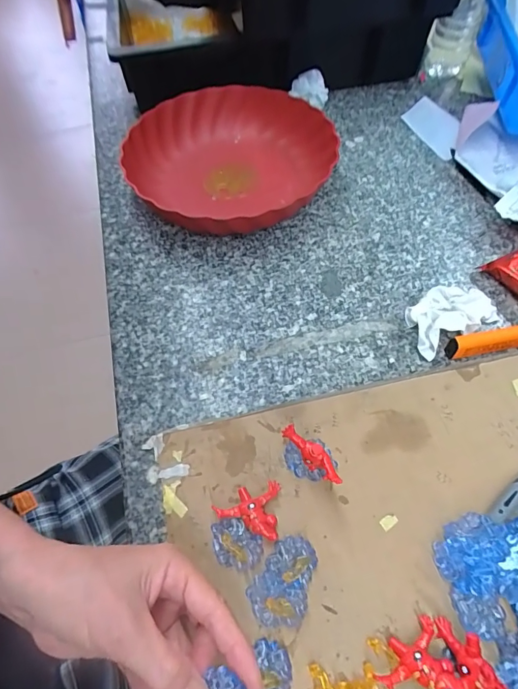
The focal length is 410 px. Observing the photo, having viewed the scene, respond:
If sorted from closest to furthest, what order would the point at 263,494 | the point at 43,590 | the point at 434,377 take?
the point at 43,590 < the point at 263,494 < the point at 434,377

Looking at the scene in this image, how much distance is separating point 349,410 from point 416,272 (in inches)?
7.08

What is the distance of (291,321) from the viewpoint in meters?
0.402

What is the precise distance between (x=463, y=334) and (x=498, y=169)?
262 millimetres

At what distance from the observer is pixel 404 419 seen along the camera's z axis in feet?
1.109

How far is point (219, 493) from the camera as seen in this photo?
31.0 centimetres

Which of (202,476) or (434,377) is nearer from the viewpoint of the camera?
(202,476)

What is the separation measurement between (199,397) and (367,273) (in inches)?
8.56

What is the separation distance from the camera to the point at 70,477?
488mm

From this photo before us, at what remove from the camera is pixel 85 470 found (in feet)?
1.654

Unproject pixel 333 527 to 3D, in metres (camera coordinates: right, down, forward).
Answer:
(0.053, 0.132, 0.296)

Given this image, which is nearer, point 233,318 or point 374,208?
point 233,318

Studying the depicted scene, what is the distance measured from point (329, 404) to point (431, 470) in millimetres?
90

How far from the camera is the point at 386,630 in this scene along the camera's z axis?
263 mm

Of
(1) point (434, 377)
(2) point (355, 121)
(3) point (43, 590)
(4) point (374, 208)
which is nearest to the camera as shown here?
(3) point (43, 590)

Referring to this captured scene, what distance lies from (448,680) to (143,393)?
11.25 inches

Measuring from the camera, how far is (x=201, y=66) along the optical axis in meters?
0.562

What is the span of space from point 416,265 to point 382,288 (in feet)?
0.165

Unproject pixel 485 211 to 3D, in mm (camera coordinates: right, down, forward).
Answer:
(255, -151, 477)

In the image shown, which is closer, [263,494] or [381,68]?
[263,494]

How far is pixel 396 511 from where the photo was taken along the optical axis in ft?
0.988

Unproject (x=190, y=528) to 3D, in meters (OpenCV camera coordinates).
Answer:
(-0.051, 0.136, 0.297)

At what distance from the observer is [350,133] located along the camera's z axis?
56.6cm
